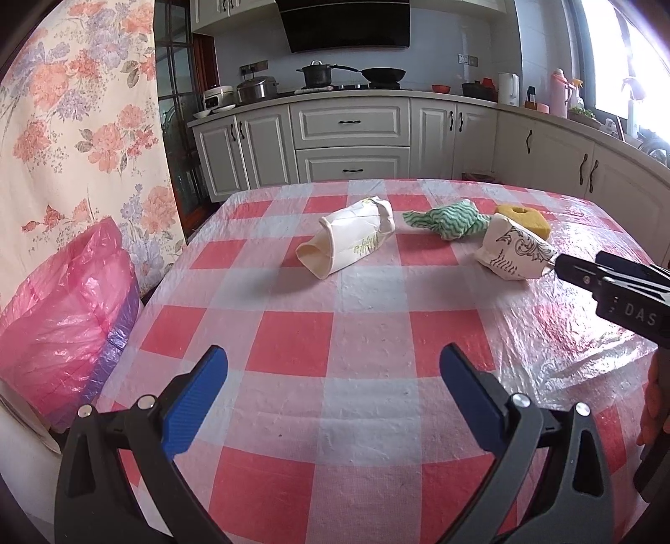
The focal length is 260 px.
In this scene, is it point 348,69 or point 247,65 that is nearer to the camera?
point 348,69

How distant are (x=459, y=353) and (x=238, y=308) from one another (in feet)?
0.571

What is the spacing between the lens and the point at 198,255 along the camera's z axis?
280 millimetres

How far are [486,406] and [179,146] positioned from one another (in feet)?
7.313

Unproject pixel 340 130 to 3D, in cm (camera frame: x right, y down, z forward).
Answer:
(3.8, -88.9, 141.0)

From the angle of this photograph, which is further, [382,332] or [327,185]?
[327,185]

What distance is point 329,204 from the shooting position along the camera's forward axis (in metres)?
0.345

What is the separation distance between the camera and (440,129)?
1296 mm

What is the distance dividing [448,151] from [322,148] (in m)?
0.800

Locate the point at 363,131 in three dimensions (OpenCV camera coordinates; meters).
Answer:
(0.178, -0.880, 1.393)

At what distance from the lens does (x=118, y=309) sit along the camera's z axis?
181 mm

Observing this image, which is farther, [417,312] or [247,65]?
[247,65]

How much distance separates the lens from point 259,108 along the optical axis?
1.349 m

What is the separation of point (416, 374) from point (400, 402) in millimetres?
22

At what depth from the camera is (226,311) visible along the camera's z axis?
20.6 centimetres

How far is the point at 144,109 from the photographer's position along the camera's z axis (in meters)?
0.395

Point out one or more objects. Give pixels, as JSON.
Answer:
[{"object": "pink plastic bag", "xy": [62, 327]}]

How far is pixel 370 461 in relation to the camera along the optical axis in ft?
0.361
